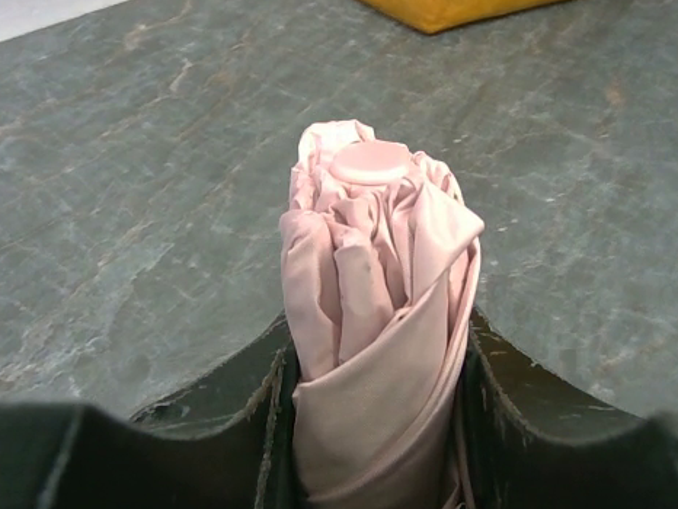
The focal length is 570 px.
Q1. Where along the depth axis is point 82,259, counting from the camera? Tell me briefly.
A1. Estimated at 30.7 centimeters.

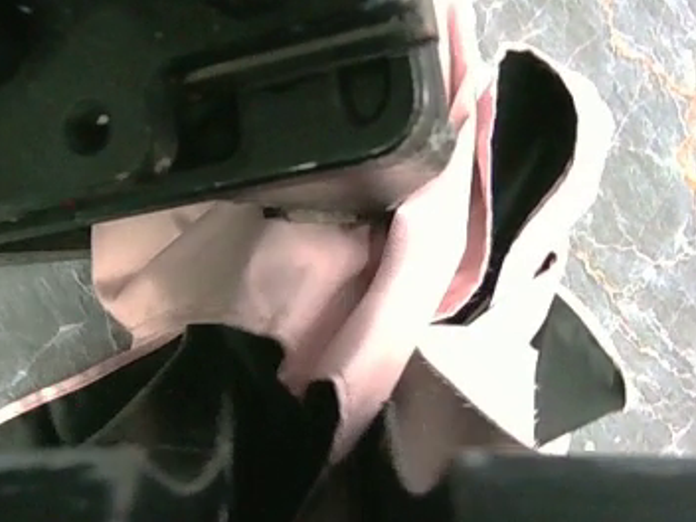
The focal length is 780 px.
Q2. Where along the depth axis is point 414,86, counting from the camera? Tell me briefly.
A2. Estimated at 5.7 centimeters.

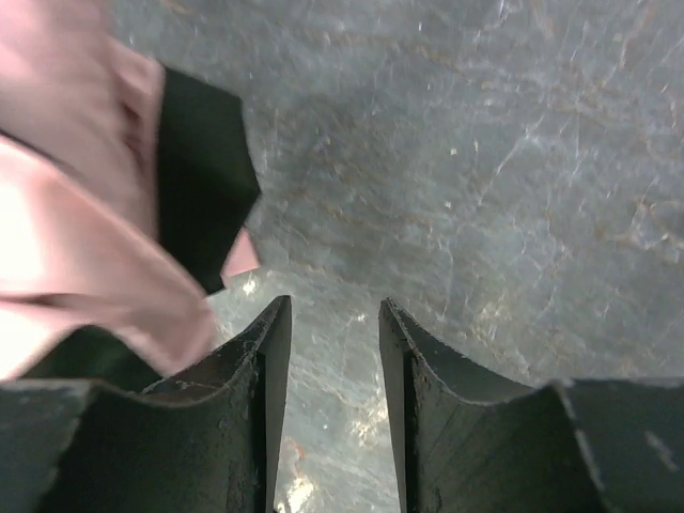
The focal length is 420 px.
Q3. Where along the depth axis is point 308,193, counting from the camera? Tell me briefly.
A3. Estimated at 22.5 centimeters.

